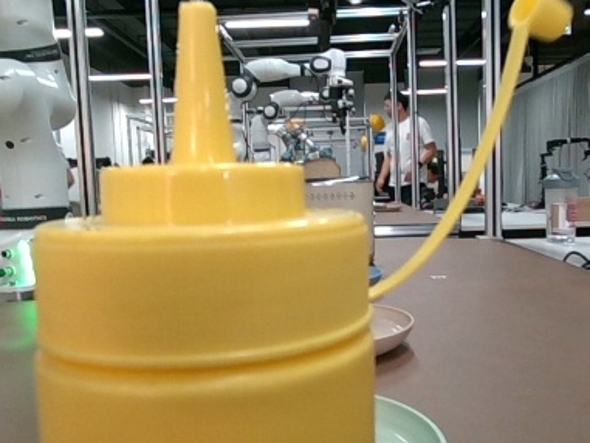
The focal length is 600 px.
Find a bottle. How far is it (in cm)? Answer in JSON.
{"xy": [208, 389], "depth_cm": 9.1}
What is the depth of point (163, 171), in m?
0.096
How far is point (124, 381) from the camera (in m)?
0.092
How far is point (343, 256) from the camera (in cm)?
10.3
